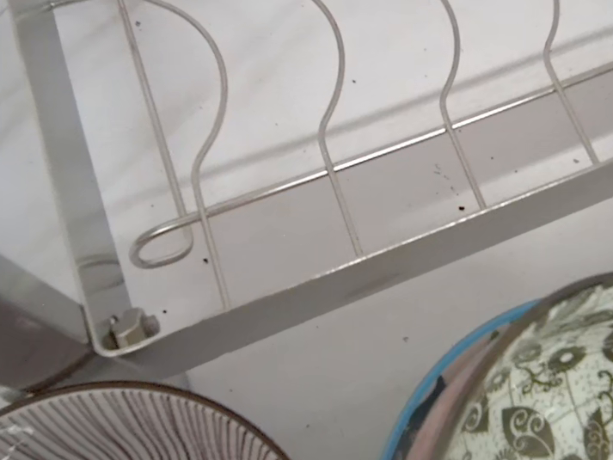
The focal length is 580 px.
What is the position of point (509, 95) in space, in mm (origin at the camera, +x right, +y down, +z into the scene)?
(76, -47, 206)

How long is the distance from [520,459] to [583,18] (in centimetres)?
16.2

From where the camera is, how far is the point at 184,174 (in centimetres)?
21.6

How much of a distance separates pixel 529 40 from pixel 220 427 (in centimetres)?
16.9

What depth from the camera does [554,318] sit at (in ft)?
0.37

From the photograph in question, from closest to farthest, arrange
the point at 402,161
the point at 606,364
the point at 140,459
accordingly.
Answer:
1. the point at 606,364
2. the point at 140,459
3. the point at 402,161

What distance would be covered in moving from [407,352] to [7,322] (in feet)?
0.38

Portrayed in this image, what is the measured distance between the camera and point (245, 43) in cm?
22.9

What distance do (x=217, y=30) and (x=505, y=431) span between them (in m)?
0.17

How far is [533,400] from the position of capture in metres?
0.13

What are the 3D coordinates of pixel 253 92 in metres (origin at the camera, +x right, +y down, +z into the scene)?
(-0.018, -0.047, 0.221)

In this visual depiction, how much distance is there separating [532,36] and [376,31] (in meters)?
0.06

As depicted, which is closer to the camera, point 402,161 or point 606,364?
point 606,364

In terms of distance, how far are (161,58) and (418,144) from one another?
0.340 ft

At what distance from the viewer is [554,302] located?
108 millimetres

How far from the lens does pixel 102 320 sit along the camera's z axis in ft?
0.46

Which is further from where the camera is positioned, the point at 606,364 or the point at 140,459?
the point at 140,459

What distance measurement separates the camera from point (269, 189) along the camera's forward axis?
0.20 metres

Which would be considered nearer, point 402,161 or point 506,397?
point 506,397

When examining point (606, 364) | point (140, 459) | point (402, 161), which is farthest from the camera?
point (402, 161)

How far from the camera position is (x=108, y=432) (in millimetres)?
147

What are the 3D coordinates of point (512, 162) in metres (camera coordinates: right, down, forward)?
(0.074, -0.022, 0.199)

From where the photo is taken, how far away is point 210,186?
0.21 m
